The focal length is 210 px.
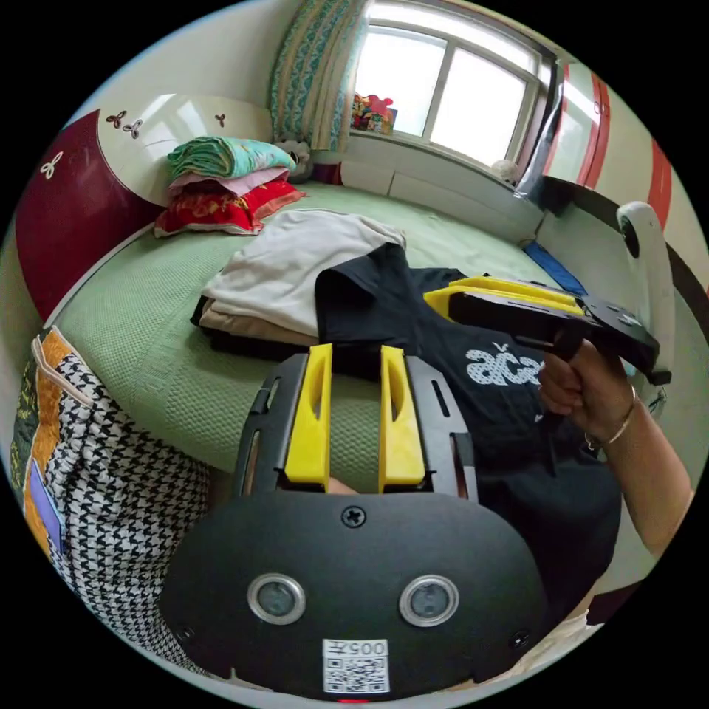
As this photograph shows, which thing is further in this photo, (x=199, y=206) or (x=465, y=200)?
(x=465, y=200)

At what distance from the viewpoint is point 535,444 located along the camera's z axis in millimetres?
273

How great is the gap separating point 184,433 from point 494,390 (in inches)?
19.91

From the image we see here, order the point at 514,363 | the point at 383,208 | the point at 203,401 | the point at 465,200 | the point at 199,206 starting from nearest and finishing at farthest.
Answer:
the point at 203,401 < the point at 514,363 < the point at 199,206 < the point at 383,208 < the point at 465,200

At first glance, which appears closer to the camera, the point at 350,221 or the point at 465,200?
the point at 350,221

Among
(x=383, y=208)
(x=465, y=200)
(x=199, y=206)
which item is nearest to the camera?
(x=199, y=206)

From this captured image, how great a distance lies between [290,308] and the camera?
0.266m

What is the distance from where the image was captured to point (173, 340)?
0.264 metres

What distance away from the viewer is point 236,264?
27.2cm

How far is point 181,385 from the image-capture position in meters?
0.234

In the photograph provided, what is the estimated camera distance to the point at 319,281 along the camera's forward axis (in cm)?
28.5

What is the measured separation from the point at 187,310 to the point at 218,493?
0.597 meters

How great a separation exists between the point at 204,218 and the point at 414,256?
0.724 m

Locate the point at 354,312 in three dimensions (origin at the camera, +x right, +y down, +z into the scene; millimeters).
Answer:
(-4, -69, 294)

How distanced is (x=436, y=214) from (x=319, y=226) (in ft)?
4.617

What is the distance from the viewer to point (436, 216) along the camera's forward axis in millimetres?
1193

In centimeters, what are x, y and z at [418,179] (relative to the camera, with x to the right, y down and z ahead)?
(50.0, -147.2, 126.6)

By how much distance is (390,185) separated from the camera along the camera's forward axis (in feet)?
4.349

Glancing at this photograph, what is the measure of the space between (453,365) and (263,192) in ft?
3.079

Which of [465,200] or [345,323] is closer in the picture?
[345,323]

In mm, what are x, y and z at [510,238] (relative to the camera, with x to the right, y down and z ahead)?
(1494, -1182, 1479)

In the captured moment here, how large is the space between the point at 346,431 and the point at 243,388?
0.503 feet

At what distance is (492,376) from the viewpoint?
34.6 cm
